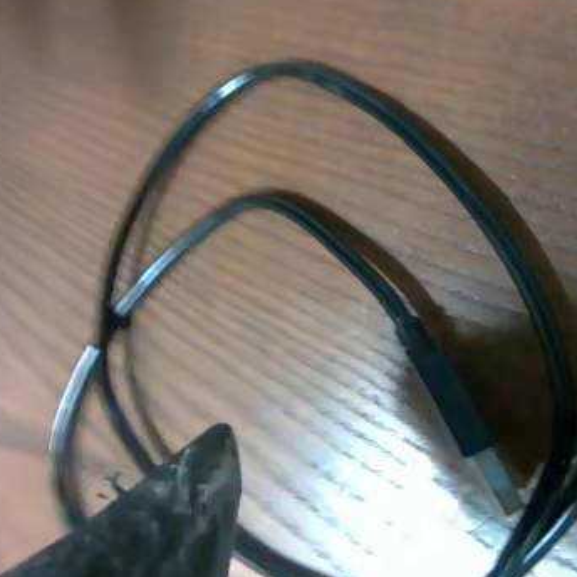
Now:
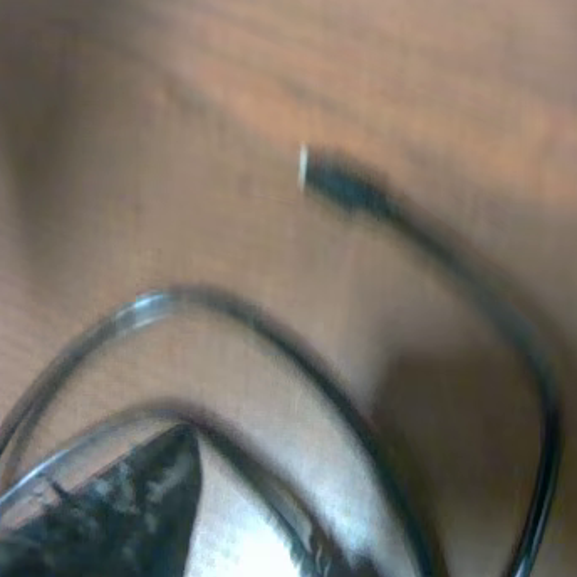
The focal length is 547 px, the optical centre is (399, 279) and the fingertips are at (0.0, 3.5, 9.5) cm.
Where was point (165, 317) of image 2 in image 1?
[250, 104]
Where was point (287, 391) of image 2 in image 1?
[386, 165]
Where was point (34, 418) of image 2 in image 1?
[144, 220]
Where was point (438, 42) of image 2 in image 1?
out of view
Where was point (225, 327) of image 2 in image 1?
[314, 106]
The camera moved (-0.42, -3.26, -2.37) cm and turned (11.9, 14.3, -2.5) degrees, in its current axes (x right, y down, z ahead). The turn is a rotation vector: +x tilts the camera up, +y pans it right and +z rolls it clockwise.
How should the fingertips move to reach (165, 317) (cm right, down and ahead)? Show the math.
Match in image 1: (250, 104)
Lens distortion: small
With the camera's turn undone = (250, 104) rotated by (-11.9, -14.3, 2.5) degrees = (106, 202)
Parallax in y = 202 - 317 = -115 px
Pixels from centre = 202 - 279 = -77 px
Depth = (focal length · move down - pixels from centre · move ahead) / parallax = (547 · (-3.26) - (-77) · (-2.37)) / (-115) = (-1783.22 - 182.49) / (-115) = -1965.71 / (-115) = 17.1 cm
Right of the camera = (x - centre x) · depth / focal length = (165 - 399) · 17.1 / 547 = -7.3 cm
Down from the camera = (y - centre y) · depth / focal length = (317 - 279) · 17.1 / 547 = 1.2 cm
From the fingertips = (right, down, depth) - fingertips = (-7.3, 1.2, 17.1) - (0.0, 3.5, 9.5) = (-7.3, -2.3, 7.6) cm
Between the fingers? no
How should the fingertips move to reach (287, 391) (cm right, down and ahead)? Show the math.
Match in image 1: (386, 165)
Lens distortion: small
With the camera's turn undone = (386, 165) rotated by (-11.9, -14.3, 2.5) degrees = (250, 275)
Parallax in y = 275 - 391 = -116 px
Pixels from centre = 275 - 279 = -4 px
Depth = (focal length · move down - pixels from centre · move ahead) / parallax = (547 · (-3.26) - (-4) · (-2.37)) / (-116) = (-1783.22 - 9.48) / (-116) = -1792.7 / (-116) = 15.5 cm
Right of the camera = (x - centre x) · depth / focal length = (287 - 399) · 15.5 / 547 = -3.2 cm
Down from the camera = (y - centre y) · depth / focal length = (391 - 279) · 15.5 / 547 = 3.2 cm
From the fingertips = (right, down, depth) - fingertips = (-3.2, 3.2, 15.5) - (0.0, 3.5, 9.5) = (-3.2, -0.3, 6.0) cm
Between the fingers? no
